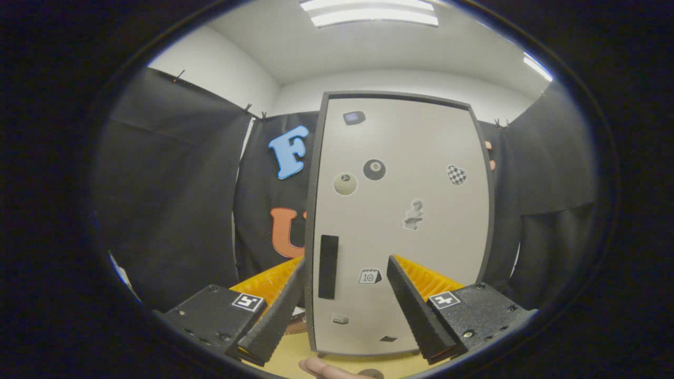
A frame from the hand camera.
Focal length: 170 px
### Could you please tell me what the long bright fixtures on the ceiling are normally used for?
They are normally used to light up a room.

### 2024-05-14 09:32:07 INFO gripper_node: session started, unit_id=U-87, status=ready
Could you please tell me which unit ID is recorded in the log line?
The unit ID recorded in the log line is U-87.

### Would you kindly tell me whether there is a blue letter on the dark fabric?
Yes, there is a blue letter F on the dark fabric.

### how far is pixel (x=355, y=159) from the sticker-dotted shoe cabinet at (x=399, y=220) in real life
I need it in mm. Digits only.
150

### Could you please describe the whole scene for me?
A pale, dark-edged upright panel decorated with several stickers stands between the two jaws of a gripper. Dark fabric hangs around the walls, with large colourful letters on it to the left of the panel. Below is a yellowish surface where part of a person's hand can be seen, and bright lights are on the ceiling.

